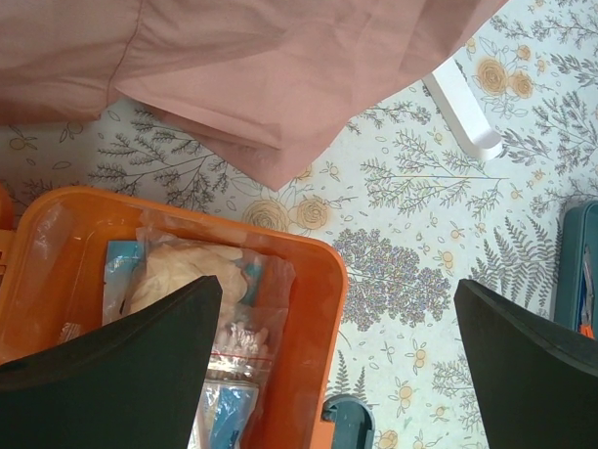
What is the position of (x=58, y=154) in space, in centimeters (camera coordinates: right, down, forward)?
(-16.9, -5.0, 31.6)

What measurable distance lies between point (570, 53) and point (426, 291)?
340 mm

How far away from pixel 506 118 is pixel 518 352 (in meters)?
0.403

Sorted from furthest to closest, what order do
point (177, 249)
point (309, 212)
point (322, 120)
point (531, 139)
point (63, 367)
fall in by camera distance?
point (531, 139), point (309, 212), point (177, 249), point (322, 120), point (63, 367)

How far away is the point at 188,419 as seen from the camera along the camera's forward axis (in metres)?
0.121

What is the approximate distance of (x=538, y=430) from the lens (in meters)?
0.081

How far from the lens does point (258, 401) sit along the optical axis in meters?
0.299

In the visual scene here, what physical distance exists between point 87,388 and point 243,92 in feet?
0.669

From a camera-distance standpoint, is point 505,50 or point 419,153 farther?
point 505,50

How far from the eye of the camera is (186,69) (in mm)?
221

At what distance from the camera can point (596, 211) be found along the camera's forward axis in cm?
44.3

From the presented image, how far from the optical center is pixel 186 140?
0.340m

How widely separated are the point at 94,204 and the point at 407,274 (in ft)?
0.856

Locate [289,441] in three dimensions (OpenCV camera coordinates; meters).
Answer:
(-0.005, 0.129, 0.248)

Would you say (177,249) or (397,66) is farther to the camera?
(177,249)

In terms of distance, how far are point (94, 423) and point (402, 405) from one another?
0.345 meters

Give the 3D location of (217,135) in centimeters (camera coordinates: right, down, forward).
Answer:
(-5.8, -6.4, 31.3)

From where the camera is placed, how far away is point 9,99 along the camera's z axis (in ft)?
0.785

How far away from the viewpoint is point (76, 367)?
7.5cm

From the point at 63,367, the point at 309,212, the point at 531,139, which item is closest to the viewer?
the point at 63,367

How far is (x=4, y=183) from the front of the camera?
1.008 feet

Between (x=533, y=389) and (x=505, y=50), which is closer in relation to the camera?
(x=533, y=389)

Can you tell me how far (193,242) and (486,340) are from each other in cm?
24.8
